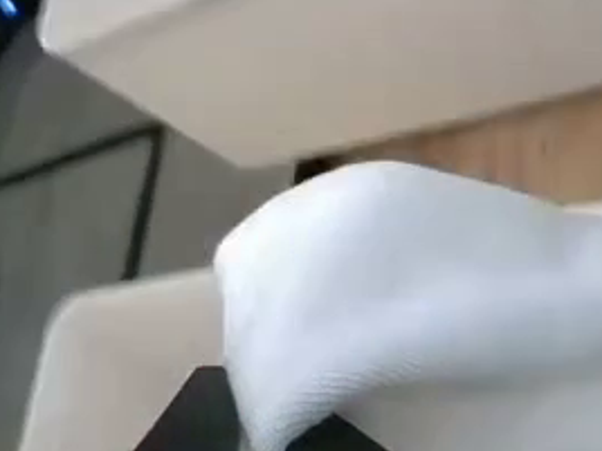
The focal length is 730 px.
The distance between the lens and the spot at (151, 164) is 95.5 inches.
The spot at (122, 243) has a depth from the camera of 92.6 inches.
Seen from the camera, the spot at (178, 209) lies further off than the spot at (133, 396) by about 70.0 inches.
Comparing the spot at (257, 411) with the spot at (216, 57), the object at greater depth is the spot at (216, 57).
